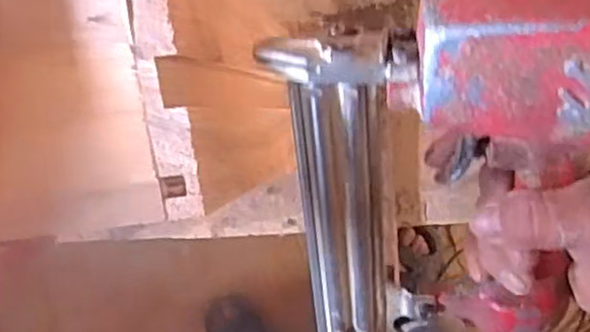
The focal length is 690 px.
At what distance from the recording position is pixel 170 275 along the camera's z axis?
1393 mm

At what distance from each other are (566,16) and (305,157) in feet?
0.438

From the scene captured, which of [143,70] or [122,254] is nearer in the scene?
[143,70]

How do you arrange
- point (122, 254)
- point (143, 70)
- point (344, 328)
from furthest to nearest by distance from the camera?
point (122, 254)
point (344, 328)
point (143, 70)

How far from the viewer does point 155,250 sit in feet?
4.581

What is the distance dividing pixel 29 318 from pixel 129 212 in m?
1.256

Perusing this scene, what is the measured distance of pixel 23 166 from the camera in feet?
0.987

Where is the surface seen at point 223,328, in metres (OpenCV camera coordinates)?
(-0.137, 0.321, 1.370)

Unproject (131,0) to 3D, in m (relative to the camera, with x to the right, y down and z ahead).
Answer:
(-0.060, -0.062, 0.287)

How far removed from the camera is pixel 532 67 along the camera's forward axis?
25.9cm

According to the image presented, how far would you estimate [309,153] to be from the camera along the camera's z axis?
1.075 ft

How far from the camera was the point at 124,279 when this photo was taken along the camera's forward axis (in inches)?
55.50

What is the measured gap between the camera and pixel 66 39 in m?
0.292

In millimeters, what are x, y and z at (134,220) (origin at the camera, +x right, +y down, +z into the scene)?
(-63, 23, 295)

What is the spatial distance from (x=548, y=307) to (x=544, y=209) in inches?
3.03

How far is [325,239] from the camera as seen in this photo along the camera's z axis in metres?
0.359

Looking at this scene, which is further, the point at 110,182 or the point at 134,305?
the point at 134,305

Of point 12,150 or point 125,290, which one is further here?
point 125,290

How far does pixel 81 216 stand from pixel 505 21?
18.5 centimetres

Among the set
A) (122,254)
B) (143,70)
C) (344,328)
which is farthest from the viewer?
(122,254)

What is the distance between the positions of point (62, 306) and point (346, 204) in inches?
47.99

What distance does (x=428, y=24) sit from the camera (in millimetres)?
266
